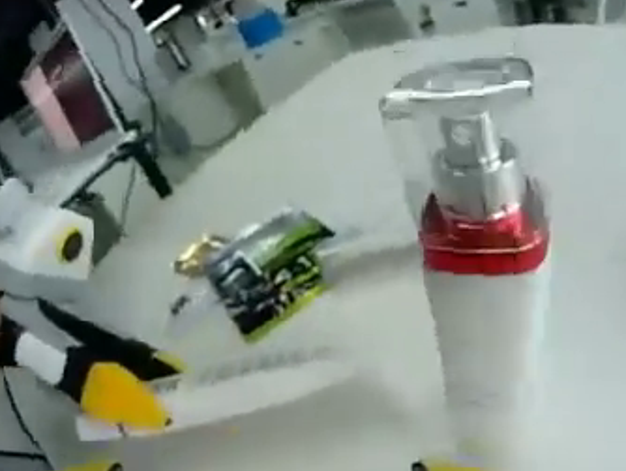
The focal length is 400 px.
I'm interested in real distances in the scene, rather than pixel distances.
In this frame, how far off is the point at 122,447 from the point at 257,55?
9.657 feet

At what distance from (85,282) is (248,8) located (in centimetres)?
427.5

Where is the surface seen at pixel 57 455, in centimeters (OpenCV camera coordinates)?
(-22.3, 18.8, 25.7)

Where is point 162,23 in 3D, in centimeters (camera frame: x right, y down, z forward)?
(-185.7, -287.0, 445.7)

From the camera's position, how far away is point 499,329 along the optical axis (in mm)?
108

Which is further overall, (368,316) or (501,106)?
(368,316)

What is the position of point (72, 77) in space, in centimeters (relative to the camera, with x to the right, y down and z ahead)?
(-41.3, -29.9, 57.8)

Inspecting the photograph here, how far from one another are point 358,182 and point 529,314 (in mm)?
338

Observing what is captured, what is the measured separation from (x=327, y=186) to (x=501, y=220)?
36.4cm

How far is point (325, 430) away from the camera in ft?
0.677

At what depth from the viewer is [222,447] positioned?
0.719 ft

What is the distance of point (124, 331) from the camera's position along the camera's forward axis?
1.237 feet

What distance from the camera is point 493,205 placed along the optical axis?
3.72 inches

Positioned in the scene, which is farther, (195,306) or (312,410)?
(195,306)

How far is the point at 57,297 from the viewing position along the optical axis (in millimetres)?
238

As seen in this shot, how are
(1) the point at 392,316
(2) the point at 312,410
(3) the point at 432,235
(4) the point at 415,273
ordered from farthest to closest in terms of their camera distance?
(4) the point at 415,273, (1) the point at 392,316, (2) the point at 312,410, (3) the point at 432,235

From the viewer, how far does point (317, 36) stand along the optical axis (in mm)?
2370

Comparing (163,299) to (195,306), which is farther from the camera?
(163,299)

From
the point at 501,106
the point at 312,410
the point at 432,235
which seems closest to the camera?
the point at 501,106

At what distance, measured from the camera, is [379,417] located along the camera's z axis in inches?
7.93

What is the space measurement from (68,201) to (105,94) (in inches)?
7.40

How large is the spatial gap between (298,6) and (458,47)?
184.40 inches

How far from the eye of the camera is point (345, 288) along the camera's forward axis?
30.3 centimetres
